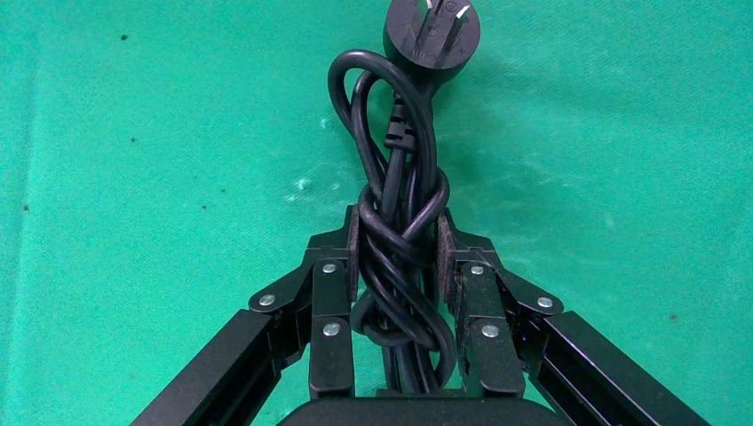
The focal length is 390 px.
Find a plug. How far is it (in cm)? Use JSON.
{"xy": [432, 27], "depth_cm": 13.3}
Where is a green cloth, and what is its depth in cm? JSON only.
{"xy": [181, 166], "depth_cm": 18.9}
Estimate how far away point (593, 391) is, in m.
0.09
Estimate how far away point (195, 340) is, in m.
0.20
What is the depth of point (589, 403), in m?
0.09
